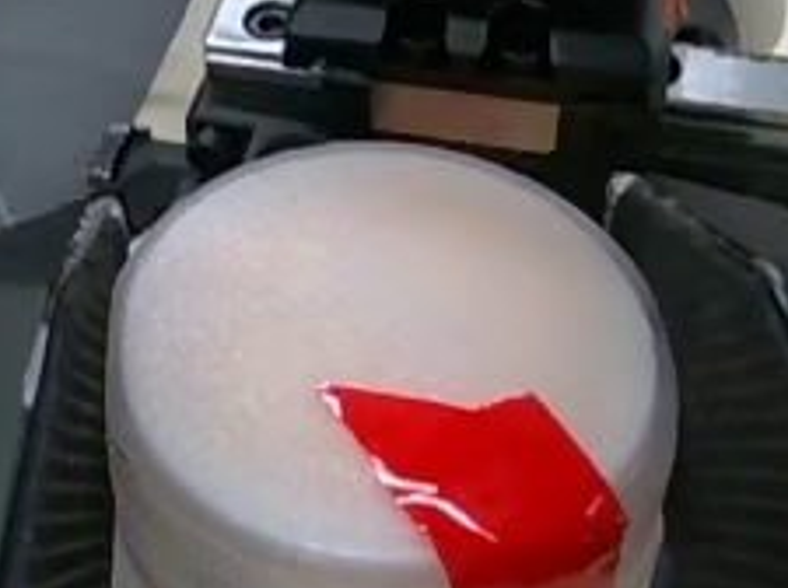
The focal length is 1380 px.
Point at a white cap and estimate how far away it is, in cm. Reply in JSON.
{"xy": [401, 271], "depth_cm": 9.2}
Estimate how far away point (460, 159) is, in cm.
10.6
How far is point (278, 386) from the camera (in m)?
0.08
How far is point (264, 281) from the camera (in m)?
0.09
